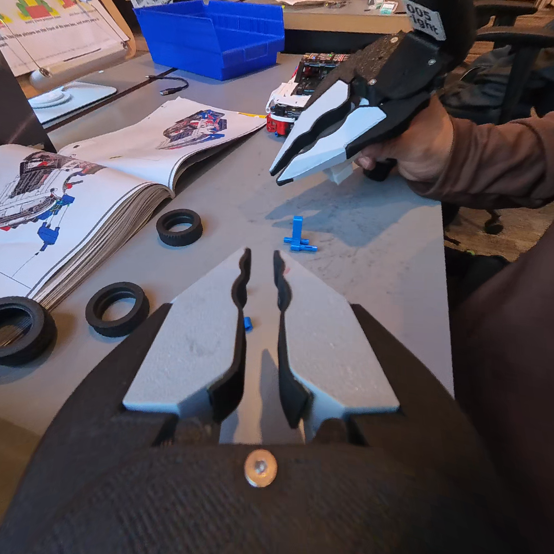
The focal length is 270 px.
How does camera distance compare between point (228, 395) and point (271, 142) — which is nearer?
point (228, 395)

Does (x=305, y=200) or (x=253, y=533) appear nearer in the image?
(x=253, y=533)

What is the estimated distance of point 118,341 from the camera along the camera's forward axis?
0.634ft

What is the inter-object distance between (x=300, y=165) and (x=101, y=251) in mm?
195

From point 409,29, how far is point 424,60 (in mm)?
613

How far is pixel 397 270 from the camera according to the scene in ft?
0.802

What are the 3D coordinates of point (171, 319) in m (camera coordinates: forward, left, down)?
(0.087, 0.034, 0.014)

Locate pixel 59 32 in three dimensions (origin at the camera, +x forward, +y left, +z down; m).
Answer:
(0.410, 0.340, -0.382)

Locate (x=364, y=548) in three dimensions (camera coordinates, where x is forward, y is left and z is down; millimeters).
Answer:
(42, -13, 41)

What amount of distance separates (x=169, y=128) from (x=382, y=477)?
1.654ft

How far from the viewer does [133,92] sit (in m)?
0.551

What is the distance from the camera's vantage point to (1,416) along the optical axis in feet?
0.521

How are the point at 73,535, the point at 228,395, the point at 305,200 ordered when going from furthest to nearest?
1. the point at 305,200
2. the point at 228,395
3. the point at 73,535

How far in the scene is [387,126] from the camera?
22.6 cm

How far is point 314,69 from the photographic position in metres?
0.472

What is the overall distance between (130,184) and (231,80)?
1.603ft

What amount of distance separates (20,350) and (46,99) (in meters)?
0.569

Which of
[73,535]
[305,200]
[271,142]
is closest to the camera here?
[73,535]

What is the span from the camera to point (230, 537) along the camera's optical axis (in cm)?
4.2

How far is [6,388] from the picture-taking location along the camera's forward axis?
0.556ft

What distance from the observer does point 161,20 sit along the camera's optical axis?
0.587 metres

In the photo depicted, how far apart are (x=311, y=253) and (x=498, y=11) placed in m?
1.536

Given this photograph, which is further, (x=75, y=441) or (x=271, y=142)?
(x=271, y=142)
